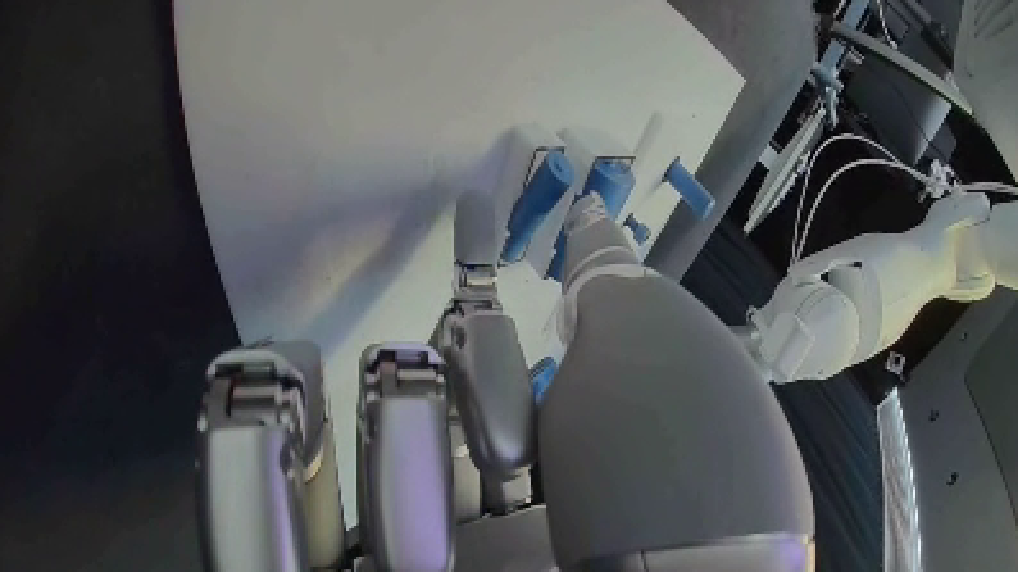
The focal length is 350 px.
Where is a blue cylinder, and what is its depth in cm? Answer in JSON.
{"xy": [552, 178], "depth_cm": 13.1}
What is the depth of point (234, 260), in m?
0.08
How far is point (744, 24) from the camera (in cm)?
20.4
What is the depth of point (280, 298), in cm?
10.5
